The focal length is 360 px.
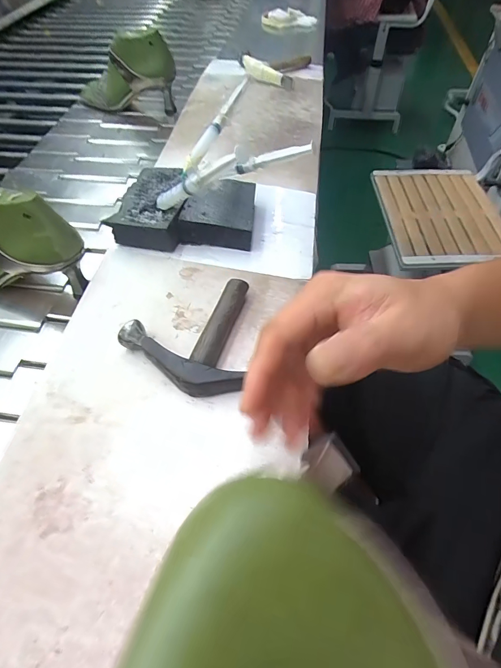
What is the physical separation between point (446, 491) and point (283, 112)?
636 mm

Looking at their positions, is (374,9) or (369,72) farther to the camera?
(369,72)

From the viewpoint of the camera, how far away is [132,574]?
0.833ft

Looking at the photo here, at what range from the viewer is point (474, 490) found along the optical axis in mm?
386

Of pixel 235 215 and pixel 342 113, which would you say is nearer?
pixel 235 215

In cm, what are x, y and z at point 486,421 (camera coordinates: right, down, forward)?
(28.0, 10.4, 43.4)

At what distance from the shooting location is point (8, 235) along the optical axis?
0.40 m

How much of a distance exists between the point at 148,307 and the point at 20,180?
17.81 inches

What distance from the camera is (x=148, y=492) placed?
287 mm

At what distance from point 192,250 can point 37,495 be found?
292mm

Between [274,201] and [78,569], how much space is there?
17.76 inches

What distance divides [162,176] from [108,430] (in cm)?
33.5

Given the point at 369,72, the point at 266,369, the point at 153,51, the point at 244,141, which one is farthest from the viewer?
the point at 369,72

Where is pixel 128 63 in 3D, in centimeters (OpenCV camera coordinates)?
(-24.3, -53.7, 72.1)

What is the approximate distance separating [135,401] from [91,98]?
0.80 meters

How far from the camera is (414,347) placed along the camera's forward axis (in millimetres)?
188

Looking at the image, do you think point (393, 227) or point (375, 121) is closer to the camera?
point (393, 227)

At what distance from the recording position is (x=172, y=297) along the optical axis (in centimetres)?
39.8

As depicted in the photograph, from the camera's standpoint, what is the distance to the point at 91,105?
800 mm

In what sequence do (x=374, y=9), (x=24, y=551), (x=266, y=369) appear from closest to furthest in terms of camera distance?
(x=266, y=369), (x=24, y=551), (x=374, y=9)

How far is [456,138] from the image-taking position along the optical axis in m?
1.75

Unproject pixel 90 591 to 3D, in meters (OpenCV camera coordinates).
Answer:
(-0.108, 0.174, 0.246)

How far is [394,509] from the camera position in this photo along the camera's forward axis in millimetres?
388
